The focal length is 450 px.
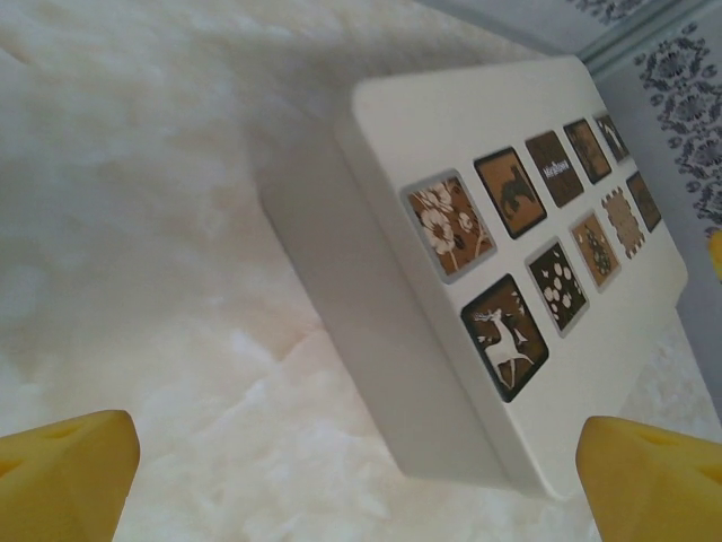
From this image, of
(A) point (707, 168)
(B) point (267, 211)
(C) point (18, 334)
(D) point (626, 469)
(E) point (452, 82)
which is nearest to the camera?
(D) point (626, 469)

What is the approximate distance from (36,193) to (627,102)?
667 millimetres

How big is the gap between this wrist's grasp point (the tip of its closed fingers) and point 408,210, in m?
0.087

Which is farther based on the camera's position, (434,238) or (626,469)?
(434,238)

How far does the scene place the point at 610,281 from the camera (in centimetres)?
23.5

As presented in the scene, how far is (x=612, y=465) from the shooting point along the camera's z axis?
0.083m

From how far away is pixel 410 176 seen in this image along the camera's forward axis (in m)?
0.163

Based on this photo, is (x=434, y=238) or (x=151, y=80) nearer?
(x=434, y=238)

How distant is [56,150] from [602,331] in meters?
0.256

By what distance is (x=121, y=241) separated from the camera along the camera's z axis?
181 mm

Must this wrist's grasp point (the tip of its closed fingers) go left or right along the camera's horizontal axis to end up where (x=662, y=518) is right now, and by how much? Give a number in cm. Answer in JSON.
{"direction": "right", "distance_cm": 4.8}

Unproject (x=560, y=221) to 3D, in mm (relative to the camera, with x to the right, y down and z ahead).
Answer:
(103, -26, 221)

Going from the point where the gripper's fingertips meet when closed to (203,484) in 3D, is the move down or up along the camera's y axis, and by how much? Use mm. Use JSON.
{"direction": "down", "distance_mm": 48}

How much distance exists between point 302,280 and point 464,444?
106mm

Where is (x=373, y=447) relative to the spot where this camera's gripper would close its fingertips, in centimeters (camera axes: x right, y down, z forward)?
(0.9, 5.2, 12.7)

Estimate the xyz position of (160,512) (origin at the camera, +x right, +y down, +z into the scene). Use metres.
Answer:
(-0.071, 0.087, 0.161)

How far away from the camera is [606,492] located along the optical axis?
0.085 meters

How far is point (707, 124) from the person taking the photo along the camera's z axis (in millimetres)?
520

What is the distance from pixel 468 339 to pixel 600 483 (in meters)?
0.074

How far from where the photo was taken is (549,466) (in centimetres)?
16.2

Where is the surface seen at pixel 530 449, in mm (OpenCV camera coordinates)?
(64, 63, 158)

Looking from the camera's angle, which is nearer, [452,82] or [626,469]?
[626,469]

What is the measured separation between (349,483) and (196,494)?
71mm

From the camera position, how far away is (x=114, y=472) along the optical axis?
87 millimetres

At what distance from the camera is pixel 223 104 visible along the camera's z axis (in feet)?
0.750

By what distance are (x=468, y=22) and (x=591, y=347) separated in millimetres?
347

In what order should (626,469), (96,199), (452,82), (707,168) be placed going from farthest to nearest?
1. (707,168)
2. (452,82)
3. (96,199)
4. (626,469)
